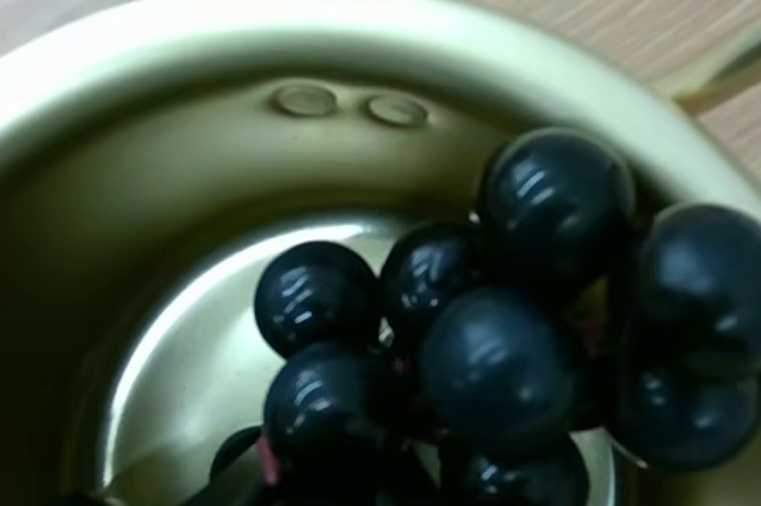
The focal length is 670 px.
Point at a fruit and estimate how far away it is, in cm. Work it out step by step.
Pixel: (315, 295)
Edge pixels: (253, 306), (377, 287)
Apparent span = sqrt((377 - 253)^2 + (306 - 287)^2) = 125 px
Physical span ≈ 2.0 cm
Distance from the camera = focal length * physical span / apparent span = 670 * 2.0 / 125 = 10.7 cm
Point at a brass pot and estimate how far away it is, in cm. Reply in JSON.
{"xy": [68, 228], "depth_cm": 11.7}
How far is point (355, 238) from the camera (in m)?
0.156
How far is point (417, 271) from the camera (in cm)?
9.8
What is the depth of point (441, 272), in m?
0.096
